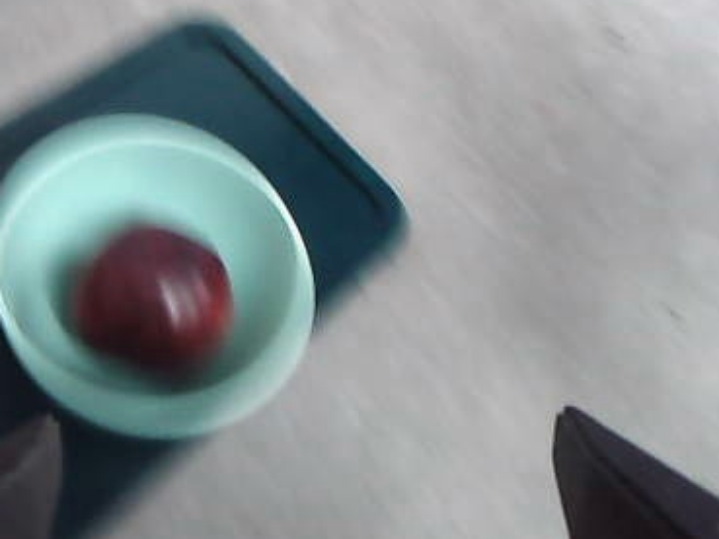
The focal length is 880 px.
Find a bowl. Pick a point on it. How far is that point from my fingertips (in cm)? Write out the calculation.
Where the fingertips would meet: at (318, 437), depth ≈ 12.3 cm
Bowl: at (75, 195), depth ≈ 36.5 cm
Ahead = object depth − fingertip depth = 36.5 − 12.3 = 24.2 cm
Right of the fingertips ≈ -9.8 cm
Down from the fingertips ≈ -4.2 cm
Straight-line distance = √(ahead² + right² + down²) = √(24.2² + (-9.8)² + (-4.2)²) = 26.4 cm
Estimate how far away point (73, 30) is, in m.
0.45
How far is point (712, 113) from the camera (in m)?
0.57
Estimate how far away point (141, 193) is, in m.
0.39
